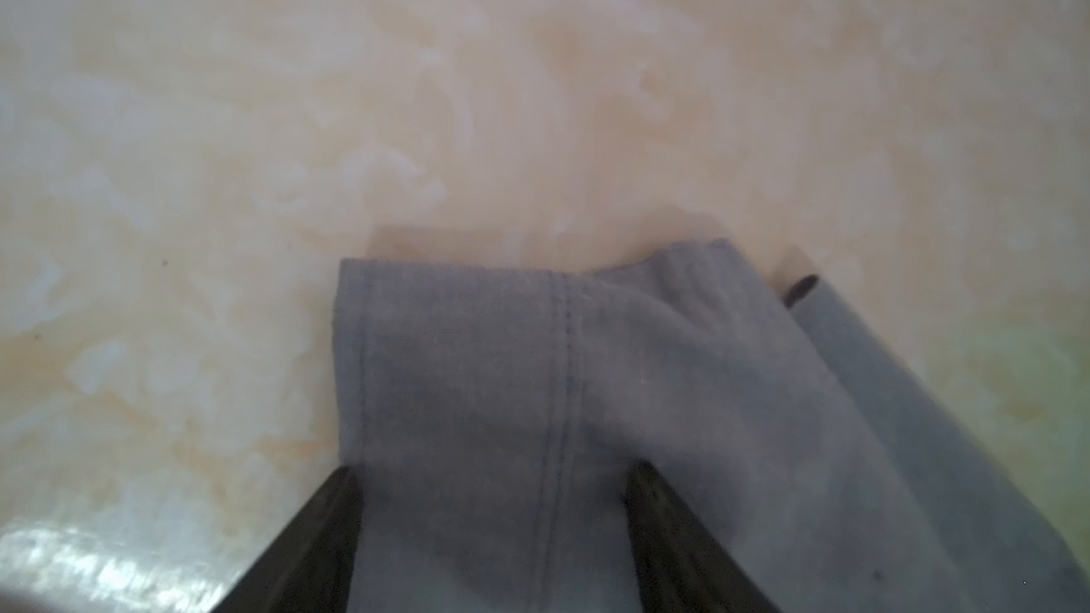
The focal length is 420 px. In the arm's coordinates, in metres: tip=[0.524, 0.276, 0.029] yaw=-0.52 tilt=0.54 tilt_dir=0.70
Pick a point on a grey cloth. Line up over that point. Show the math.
Grey cloth: pixel (516, 380)
Going straight down, the gripper lands at: (485, 492)
Offset right in the picture ≈ 0.006 m
Offset up in the picture ≈ 0.024 m
Picture right, in the arm's axes = (cos(yaw), sin(yaw)) = (cos(-0.52), sin(-0.52)) = (0.868, -0.497)
Picture up, in the arm's axes = (-sin(yaw), cos(yaw)) = (0.497, 0.868)
Move = offset right × picture right + offset up × picture up = 0.006 × (0.868, -0.497) + 0.024 × (0.497, 0.868) = (0.017, 0.018) m
New position = tip + move = (0.524, 0.276) + (0.017, 0.018) = (0.541, 0.294) m
Distance to move = √(0.017² + 0.018²) = 0.025 m
Lined up before the move (within 0.02 m)? 0.025 ≥ 0.02, so no
